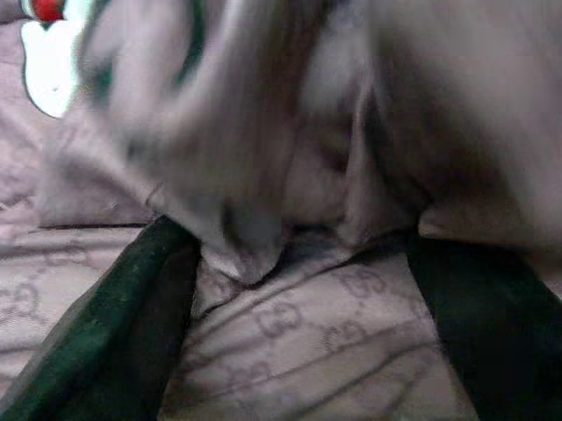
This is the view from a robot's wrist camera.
**Judging from the image, how far is the spot at (372, 406) from the spot at (328, 290)? Answer in meters. Just the number.**
0.027

**Estimate how far from the lens the spot at (320, 181) is. Answer in meters. Just the number.**
0.076

**If I'm looking through this camera, how far away is the spot at (373, 340)? Answer in meters. Just the number.**
0.085

**distance camera the spot at (121, 310)
Answer in meters. Just the number.**
0.060

